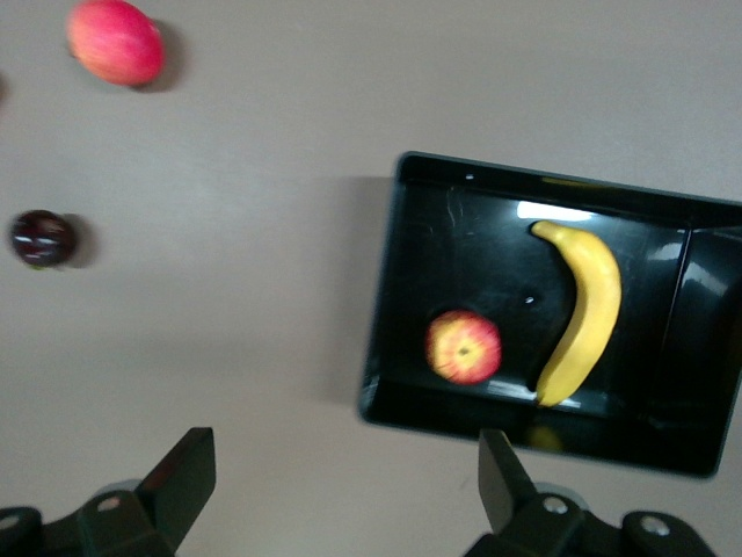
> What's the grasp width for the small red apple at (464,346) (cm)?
7 cm
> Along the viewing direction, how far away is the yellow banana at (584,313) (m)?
0.44 m
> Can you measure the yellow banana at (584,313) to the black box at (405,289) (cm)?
18 cm
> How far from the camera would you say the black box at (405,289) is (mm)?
484 mm
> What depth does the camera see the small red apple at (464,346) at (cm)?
42 cm
